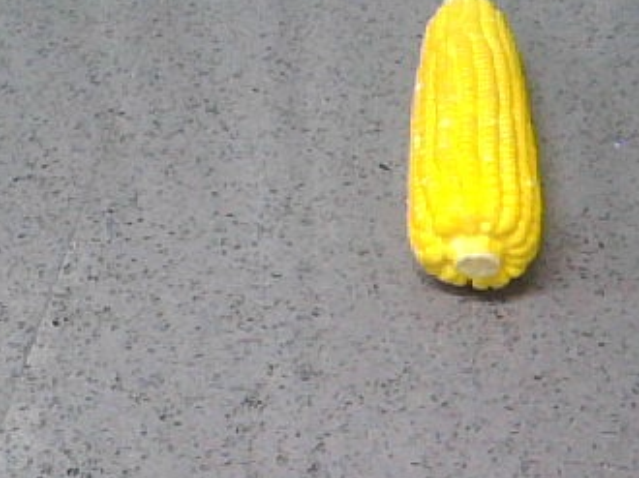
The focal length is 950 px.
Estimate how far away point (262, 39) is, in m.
0.472
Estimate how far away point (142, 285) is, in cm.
37.0
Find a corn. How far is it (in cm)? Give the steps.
Location: (475, 188)
Edge pixels: (411, 136), (533, 136)
Span in the image = 533 - 411 = 122 px
True span ~ 4.8 cm
Distance from the camera = focal length * true span / span in the image = 950 * 4.8 / 122 = 37.4 cm
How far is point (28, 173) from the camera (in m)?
0.406
